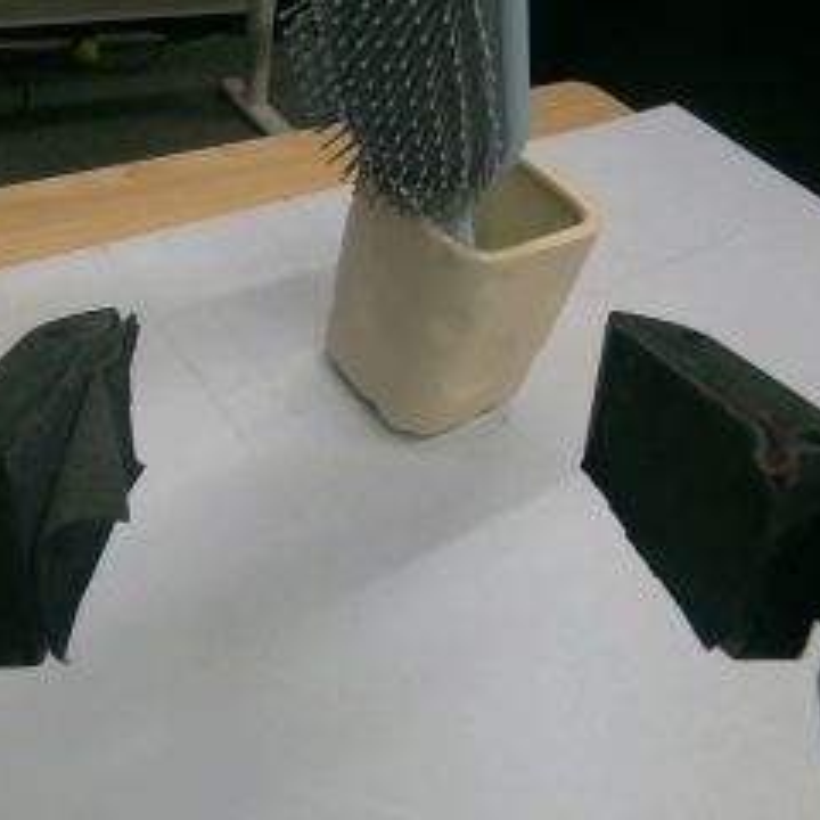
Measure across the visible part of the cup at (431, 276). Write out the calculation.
Physical size ≈ 9.8 cm
Endpoints: (347, 234), (549, 335)
Apparent size = √((549 - 347)² + (335 - 234)²) = 226 px
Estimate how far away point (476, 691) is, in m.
0.269
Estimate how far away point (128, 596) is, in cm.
27.2
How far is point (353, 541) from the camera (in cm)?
30.4
